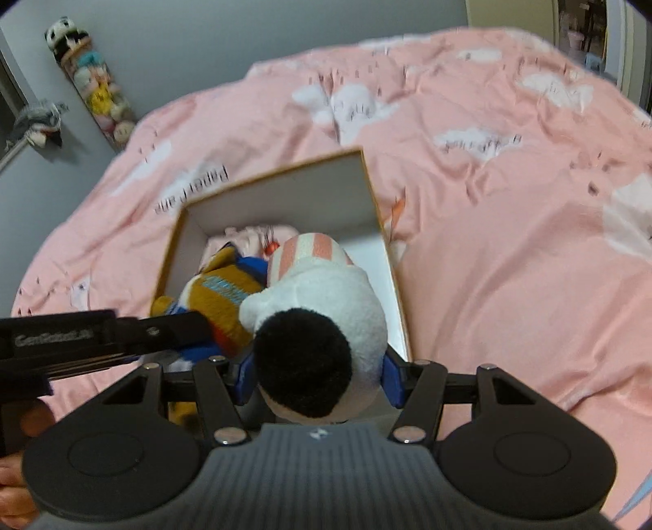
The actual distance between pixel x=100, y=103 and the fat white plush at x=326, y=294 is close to two hundred twenty-three centimetres.
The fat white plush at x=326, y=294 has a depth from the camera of eleven centimetres.
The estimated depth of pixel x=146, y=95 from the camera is one hundred fifty-eight centimetres.
